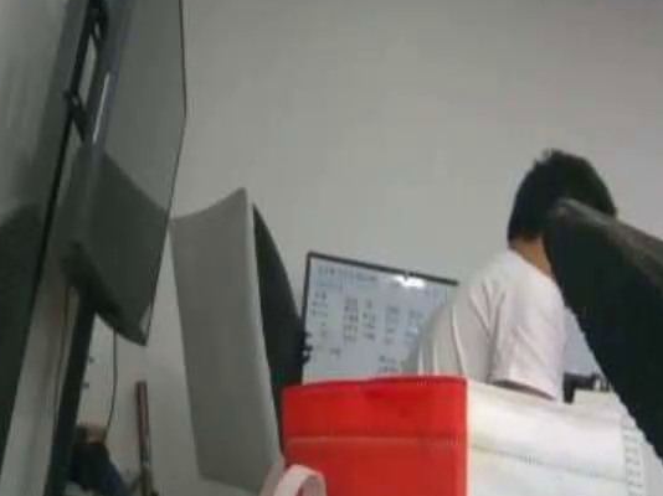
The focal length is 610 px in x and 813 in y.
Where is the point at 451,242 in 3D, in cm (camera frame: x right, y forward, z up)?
(59.0, 318.0, 2.6)

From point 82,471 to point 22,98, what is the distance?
0.990m

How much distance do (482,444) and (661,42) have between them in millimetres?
3890

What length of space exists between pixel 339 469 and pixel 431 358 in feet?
3.227

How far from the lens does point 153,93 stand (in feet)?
3.817

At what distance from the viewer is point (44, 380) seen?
123.0 cm

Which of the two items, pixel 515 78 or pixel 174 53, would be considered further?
pixel 515 78

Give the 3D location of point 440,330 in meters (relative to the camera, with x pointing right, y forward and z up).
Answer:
(0.224, 1.339, -0.130)

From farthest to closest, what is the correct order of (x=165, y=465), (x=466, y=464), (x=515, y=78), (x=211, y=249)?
1. (x=515, y=78)
2. (x=165, y=465)
3. (x=211, y=249)
4. (x=466, y=464)

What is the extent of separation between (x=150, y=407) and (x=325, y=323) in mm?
865

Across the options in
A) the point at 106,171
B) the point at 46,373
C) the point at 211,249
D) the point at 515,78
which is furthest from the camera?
the point at 515,78

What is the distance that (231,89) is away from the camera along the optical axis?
3.144 meters

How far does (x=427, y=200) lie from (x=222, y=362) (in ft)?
5.385

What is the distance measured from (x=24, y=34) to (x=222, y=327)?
973mm

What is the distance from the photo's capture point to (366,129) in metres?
3.227

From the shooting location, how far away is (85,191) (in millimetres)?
783

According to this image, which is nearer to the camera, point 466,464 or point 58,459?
point 466,464

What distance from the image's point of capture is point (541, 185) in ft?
4.556

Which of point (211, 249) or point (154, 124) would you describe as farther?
point (211, 249)

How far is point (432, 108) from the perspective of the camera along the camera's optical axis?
3.325m

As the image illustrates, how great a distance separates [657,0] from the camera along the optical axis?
373.1cm

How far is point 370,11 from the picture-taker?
338.3 cm

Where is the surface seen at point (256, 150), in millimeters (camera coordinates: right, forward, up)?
(-392, 3096, 379)
